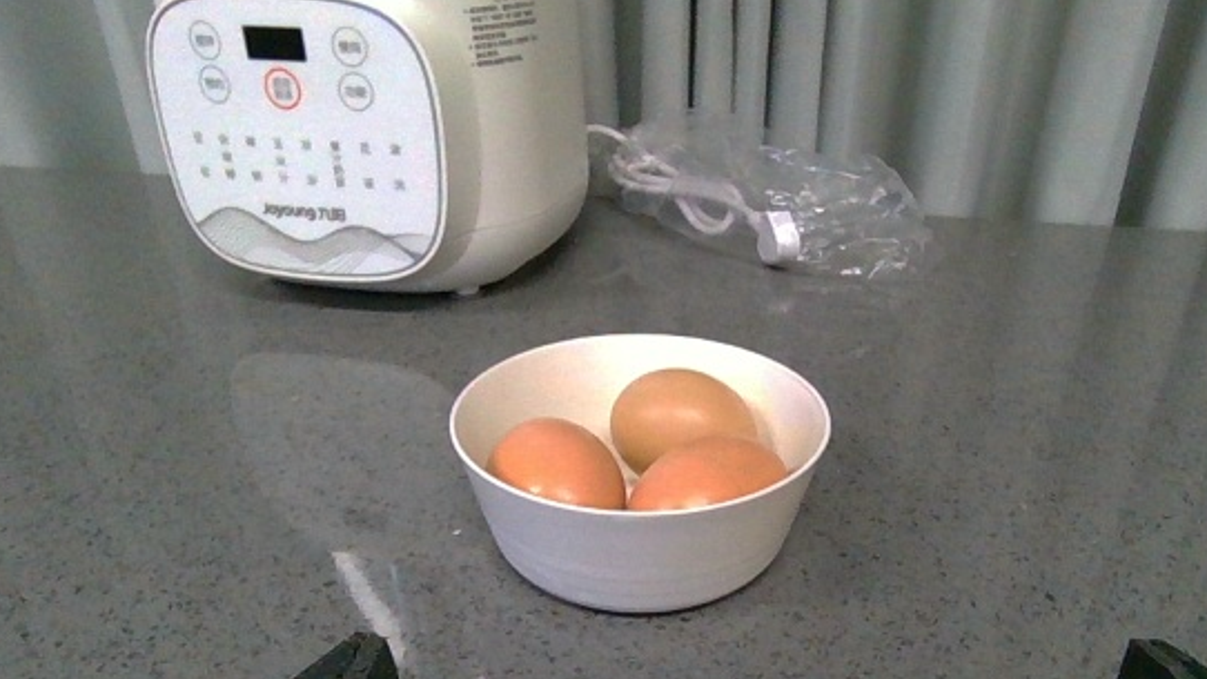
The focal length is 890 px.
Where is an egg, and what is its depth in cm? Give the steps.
Position in the image: (560, 461)
Opposite edges: (500, 440), (625, 482)
Size in the image = sqrt((625 - 500)**2 + (482 - 440)**2) = 132 px
Actual size ~ 4.1 cm
Depth = focal length * actual size / size in the image = 890 * 4.1 / 132 = 27.6 cm
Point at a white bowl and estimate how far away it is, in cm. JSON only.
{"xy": [613, 562], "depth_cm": 24.7}
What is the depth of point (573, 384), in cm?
32.4
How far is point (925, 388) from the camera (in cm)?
41.1
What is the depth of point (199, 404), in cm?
38.4
